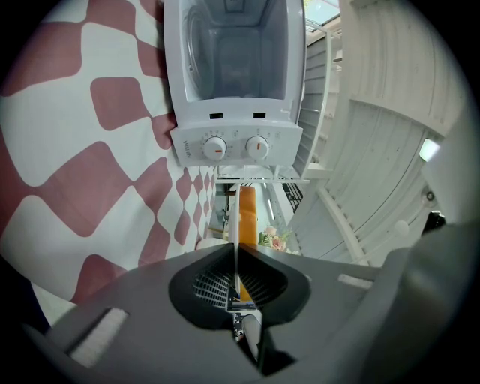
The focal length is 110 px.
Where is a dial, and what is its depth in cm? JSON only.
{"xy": [215, 147], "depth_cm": 17.9}
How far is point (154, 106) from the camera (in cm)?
13.5
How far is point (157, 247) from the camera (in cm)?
15.8
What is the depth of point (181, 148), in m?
0.194
